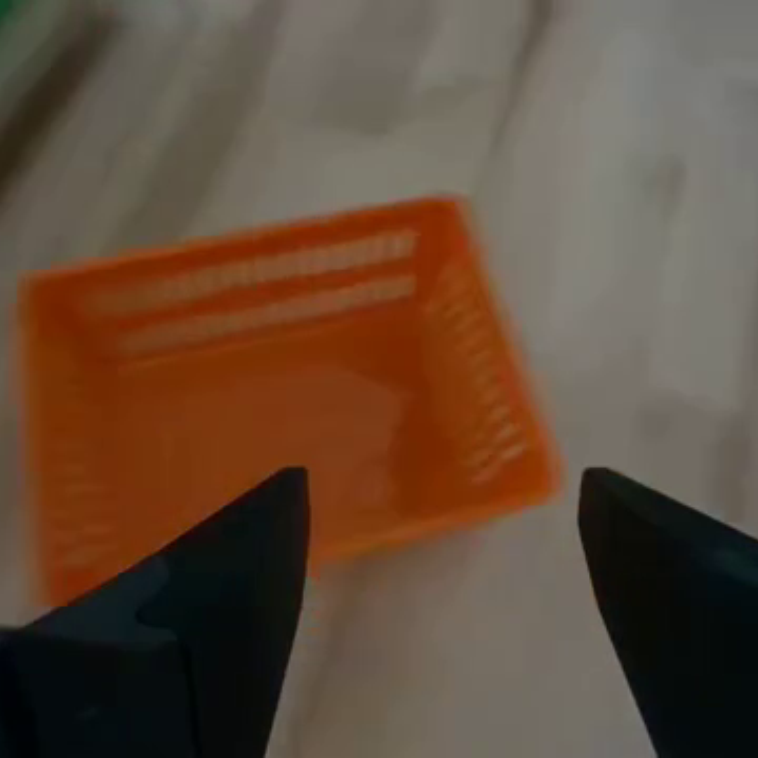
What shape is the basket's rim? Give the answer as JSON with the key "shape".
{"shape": "rectangular"}
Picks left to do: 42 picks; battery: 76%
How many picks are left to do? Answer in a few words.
42 picks
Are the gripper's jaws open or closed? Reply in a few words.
The gripper is open.
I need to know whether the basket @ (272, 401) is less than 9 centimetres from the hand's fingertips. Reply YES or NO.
NO
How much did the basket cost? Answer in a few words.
Can't tell from the photo.
